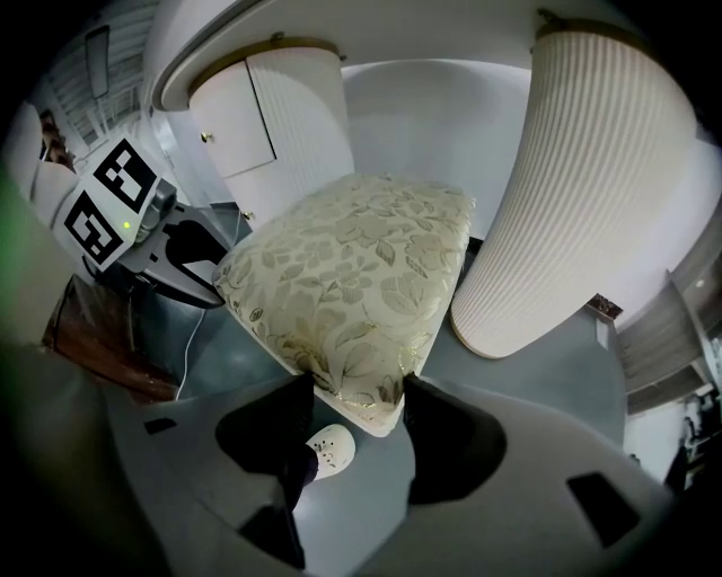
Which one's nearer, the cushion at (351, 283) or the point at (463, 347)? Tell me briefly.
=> I'd say the cushion at (351, 283).
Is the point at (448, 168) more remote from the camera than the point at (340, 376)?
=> Yes.
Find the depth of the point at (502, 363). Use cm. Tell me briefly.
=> Around 42.4 cm.
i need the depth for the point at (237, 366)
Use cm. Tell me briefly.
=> It's about 49.4 cm away.
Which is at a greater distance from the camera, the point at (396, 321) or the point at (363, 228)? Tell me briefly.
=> My answer is the point at (363, 228).
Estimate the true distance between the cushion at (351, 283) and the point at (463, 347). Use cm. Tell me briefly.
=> It's about 52.6 cm.
